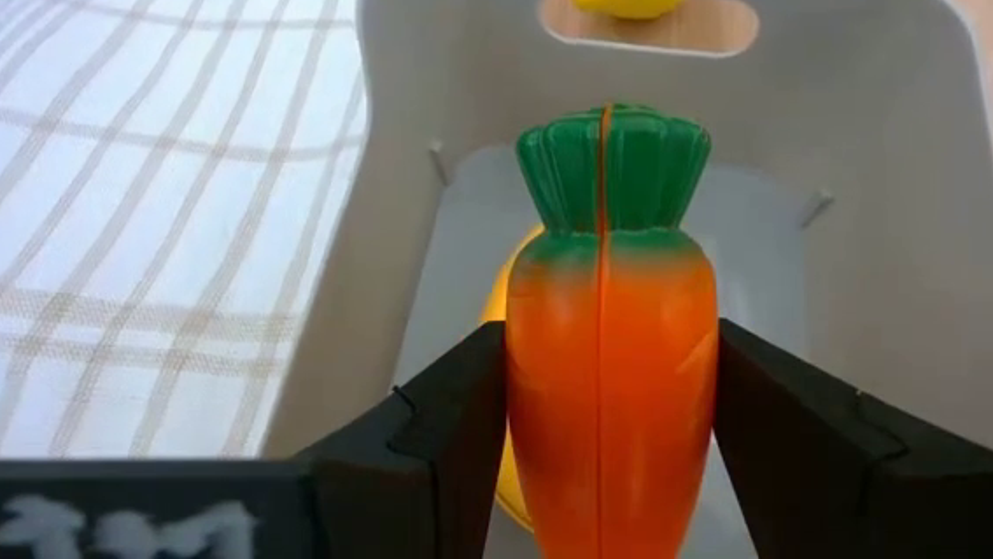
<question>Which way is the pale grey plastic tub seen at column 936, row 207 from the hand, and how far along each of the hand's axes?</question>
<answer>right 0.077 meters; up 0.019 meters; forward 0.026 meters</answer>
